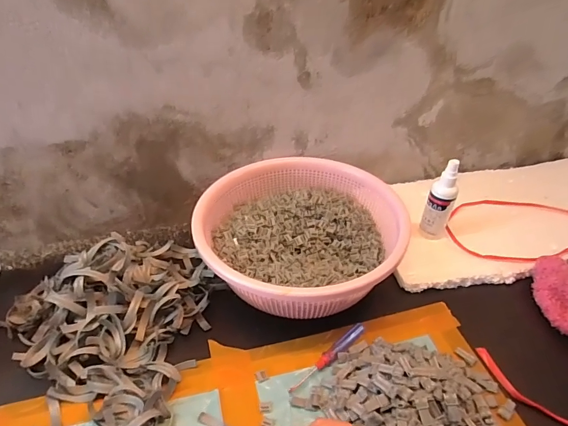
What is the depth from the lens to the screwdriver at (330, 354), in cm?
44.9
